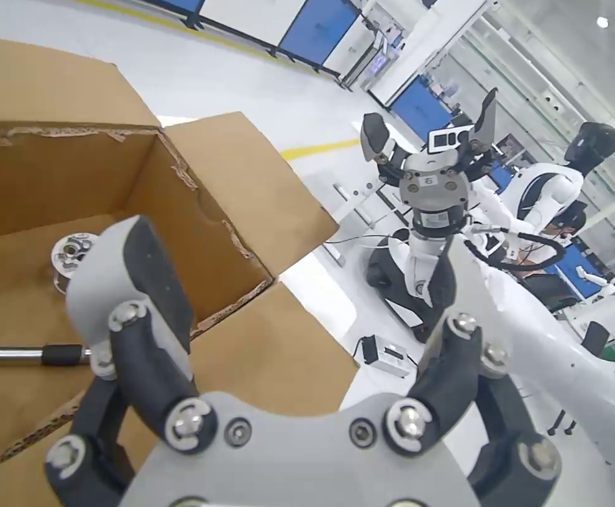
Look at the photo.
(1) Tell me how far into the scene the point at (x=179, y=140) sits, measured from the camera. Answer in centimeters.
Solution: Depth: 34.3 cm.
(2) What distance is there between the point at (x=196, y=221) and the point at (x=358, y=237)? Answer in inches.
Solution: 76.5 in
